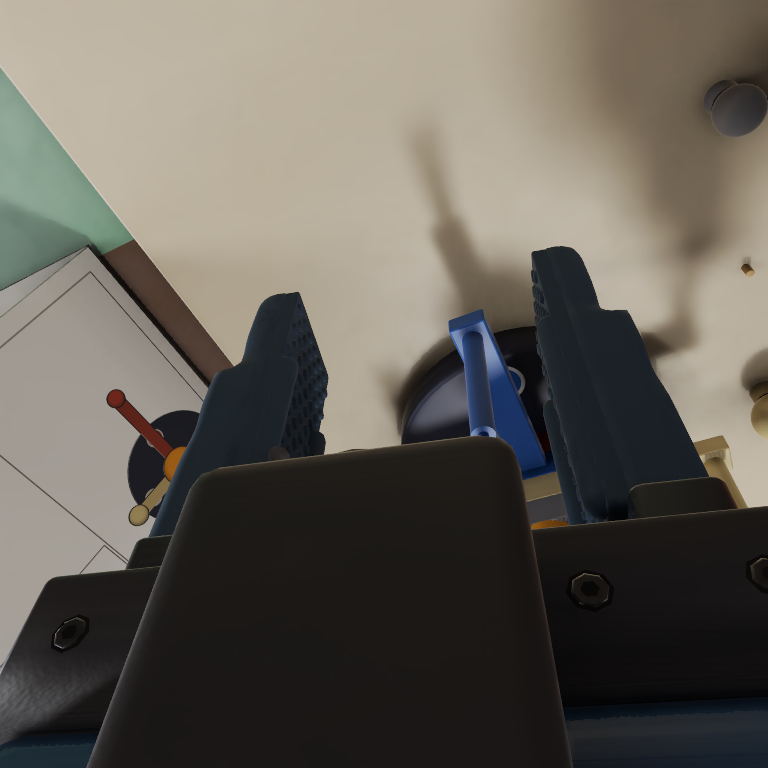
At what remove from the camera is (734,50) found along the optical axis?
0.23m

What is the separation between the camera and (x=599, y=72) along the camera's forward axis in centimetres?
23.7

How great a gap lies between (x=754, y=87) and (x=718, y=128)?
0.02 m

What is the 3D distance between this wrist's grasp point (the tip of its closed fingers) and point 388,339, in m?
0.16

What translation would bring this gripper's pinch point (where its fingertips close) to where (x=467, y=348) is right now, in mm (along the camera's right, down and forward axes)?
(25, 2, 99)

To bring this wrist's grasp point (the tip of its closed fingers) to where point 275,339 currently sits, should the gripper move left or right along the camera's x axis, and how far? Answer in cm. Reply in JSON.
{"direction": "left", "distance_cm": 3.3}

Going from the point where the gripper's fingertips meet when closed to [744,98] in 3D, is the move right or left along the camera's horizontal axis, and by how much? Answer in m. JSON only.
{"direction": "right", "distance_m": 0.117}

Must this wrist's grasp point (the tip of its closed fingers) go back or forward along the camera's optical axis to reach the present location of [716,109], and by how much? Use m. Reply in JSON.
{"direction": "forward", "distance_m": 0.069}

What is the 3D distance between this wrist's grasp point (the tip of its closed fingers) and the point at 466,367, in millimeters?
95

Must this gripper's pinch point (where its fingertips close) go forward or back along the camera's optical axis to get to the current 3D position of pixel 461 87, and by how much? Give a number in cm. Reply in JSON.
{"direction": "forward", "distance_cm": 8.5}

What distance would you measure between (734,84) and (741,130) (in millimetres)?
21

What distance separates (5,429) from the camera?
0.27m

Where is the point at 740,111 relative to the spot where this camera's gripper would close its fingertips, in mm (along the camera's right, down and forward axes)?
(116, -79, 62)

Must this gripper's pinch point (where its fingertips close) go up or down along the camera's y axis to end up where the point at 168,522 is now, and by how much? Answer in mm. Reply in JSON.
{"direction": "down", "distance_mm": 39}

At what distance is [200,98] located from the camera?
0.25 metres

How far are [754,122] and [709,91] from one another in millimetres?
26

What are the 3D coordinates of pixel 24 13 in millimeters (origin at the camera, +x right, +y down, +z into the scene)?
(-134, -138, 233)

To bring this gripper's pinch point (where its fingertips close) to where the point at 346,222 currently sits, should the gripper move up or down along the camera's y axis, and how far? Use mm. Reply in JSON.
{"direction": "up", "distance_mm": 56}

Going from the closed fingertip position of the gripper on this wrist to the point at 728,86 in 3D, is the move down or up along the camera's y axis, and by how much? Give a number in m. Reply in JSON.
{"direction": "up", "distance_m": 0.093}

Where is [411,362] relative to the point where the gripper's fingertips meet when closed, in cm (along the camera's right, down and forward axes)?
(0.5, 0.5, 17.0)
